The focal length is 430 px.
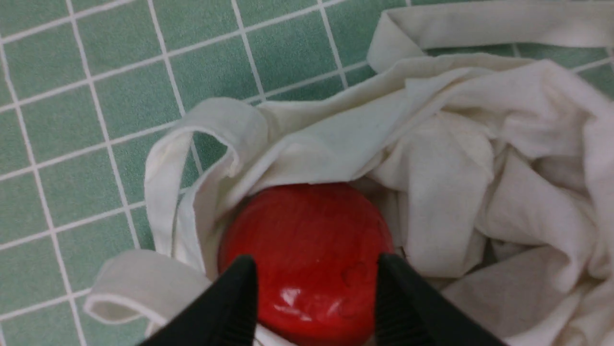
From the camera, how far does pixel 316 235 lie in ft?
0.539

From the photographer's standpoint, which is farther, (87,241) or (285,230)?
(87,241)

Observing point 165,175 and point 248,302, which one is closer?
point 248,302

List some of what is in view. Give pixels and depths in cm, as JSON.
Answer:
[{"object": "crimson apple", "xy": [307, 226], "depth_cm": 16.7}]

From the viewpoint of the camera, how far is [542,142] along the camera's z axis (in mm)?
177

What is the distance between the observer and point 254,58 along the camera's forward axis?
0.795 feet

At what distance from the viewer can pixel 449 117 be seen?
18.2 centimetres

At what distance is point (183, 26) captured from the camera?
9.66 inches

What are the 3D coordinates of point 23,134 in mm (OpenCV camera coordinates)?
(-165, -25, 252)

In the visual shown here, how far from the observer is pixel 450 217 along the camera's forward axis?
0.625 feet

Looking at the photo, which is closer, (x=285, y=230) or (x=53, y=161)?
(x=285, y=230)

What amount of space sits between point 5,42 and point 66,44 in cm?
3.9

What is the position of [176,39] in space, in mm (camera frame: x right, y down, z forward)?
(-75, -78, 245)

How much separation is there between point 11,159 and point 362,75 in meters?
0.208

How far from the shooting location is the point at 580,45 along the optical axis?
0.746ft

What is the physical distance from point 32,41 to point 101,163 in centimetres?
8.3

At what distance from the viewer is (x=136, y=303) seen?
0.498 feet

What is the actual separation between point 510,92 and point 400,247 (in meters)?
0.085
